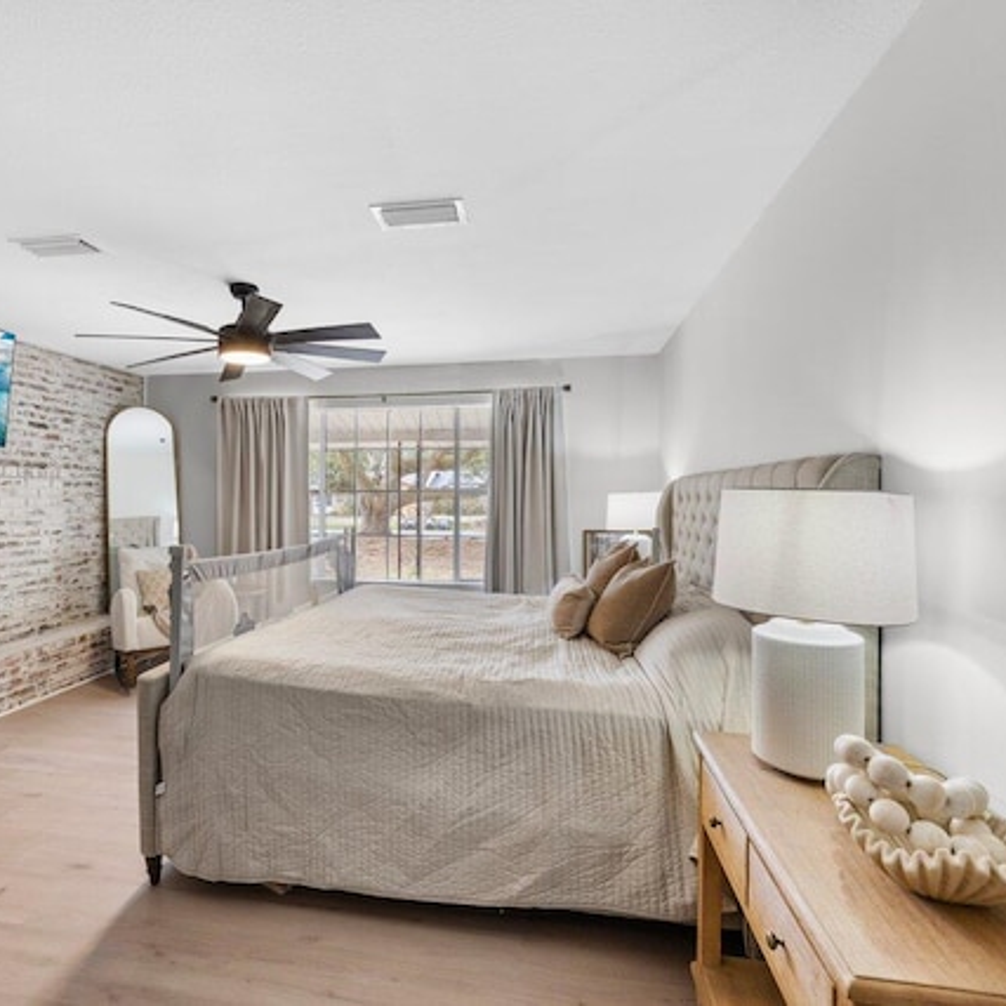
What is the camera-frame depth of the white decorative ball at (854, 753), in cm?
110.8
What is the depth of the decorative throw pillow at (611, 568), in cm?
275.8
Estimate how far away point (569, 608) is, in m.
2.59
